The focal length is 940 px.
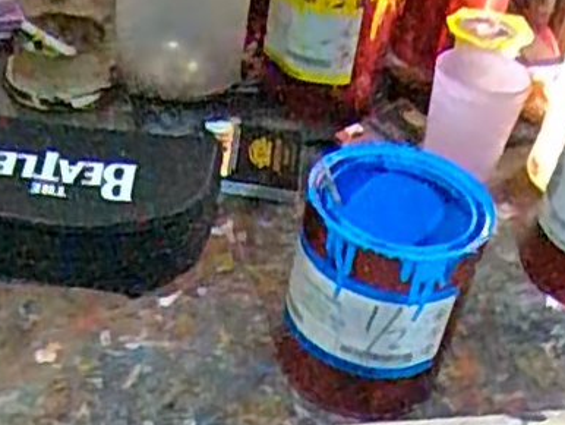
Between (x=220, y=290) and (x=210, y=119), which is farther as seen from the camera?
(x=210, y=119)

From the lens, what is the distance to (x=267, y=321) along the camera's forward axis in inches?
26.13

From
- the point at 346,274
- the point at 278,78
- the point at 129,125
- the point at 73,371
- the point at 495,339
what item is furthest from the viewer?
the point at 278,78

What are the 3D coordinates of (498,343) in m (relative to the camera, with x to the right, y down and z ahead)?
(0.154, 0.094, 0.680)

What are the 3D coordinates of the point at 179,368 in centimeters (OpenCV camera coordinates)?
(-6.8, 10.2, 61.3)

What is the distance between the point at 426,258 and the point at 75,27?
496mm

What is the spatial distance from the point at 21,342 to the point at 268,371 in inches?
6.52

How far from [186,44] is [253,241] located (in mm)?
236

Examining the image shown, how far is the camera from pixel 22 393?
57.9cm

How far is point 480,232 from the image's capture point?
0.550m

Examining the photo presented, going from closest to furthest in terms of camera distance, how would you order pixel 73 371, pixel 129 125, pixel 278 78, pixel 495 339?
pixel 73 371 → pixel 495 339 → pixel 129 125 → pixel 278 78

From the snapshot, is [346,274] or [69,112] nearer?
[346,274]

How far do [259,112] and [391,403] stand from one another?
351mm

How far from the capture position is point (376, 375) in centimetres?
59.6

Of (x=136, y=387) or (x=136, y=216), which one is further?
(x=136, y=216)

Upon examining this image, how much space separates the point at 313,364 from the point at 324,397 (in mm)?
25

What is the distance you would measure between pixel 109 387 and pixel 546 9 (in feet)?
2.297

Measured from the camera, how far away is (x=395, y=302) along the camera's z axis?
1.783 feet

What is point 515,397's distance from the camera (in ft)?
2.090

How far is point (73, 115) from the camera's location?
2.713 feet

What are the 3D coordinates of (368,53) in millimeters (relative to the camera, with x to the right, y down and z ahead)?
(77, -143, 866)

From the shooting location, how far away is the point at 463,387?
633mm

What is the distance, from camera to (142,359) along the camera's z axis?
24.21 inches
